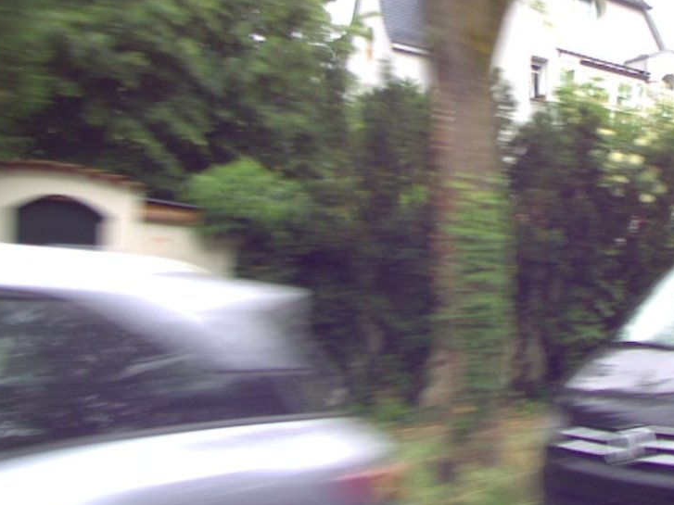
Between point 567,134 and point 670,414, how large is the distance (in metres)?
8.06

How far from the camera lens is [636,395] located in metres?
4.47

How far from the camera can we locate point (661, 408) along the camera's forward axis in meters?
4.31

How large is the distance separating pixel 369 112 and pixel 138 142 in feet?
17.5

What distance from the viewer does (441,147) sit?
21.4 ft

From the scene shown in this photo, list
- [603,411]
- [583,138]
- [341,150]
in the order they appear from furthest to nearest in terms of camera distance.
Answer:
[583,138], [341,150], [603,411]

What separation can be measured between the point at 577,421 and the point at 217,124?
1176 centimetres

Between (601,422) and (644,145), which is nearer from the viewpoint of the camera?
(601,422)

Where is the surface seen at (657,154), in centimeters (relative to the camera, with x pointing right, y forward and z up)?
(450, 1260, 132)

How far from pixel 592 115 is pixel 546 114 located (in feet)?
5.09

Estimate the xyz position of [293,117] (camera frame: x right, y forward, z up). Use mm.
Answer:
(-658, 15271, 2108)

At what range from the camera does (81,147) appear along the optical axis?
48.5ft

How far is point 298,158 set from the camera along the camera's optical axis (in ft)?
54.5

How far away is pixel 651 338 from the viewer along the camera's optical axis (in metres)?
5.31

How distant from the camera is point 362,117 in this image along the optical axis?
1073 centimetres

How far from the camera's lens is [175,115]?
573 inches

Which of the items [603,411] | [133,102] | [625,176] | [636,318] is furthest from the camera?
[133,102]

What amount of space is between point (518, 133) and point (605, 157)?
1.43m

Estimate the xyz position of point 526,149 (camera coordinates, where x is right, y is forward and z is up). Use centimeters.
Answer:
(227, 1087, 118)

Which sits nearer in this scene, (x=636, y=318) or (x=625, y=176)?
(x=636, y=318)

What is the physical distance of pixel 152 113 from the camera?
14428 mm

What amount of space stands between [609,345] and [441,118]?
2.02 metres

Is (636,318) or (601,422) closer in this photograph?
(601,422)
